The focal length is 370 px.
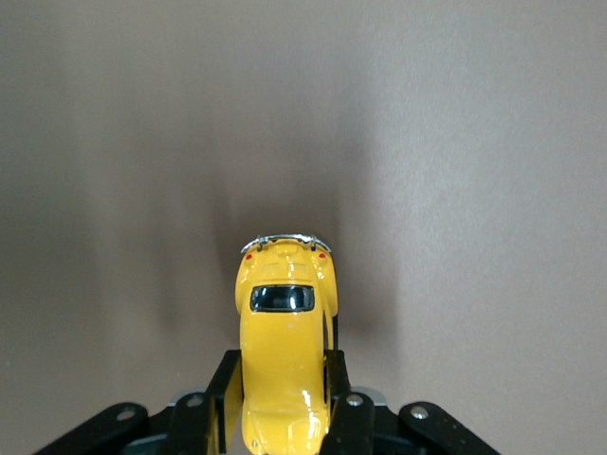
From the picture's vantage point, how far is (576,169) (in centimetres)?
16.1

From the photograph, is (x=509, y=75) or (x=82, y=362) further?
(x=82, y=362)

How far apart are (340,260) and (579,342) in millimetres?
120

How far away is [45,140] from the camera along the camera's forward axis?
0.17m

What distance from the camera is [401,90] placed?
0.16 m

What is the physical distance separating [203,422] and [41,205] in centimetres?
14.5

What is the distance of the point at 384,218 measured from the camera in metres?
0.17

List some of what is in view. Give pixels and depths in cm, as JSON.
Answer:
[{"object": "car", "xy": [282, 312], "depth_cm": 14.4}]

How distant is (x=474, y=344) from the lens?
177 millimetres

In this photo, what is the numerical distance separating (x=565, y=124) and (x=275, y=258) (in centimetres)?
13.8

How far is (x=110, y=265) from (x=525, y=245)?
0.20 metres

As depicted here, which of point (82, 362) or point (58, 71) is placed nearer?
point (58, 71)

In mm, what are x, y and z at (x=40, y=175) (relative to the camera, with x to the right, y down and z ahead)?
(-130, -27, 178)

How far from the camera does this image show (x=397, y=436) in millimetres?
106

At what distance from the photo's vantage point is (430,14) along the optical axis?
0.15m

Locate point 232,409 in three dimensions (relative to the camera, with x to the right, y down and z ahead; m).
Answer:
(-0.028, 0.068, 0.139)

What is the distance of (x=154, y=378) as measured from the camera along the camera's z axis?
191 millimetres
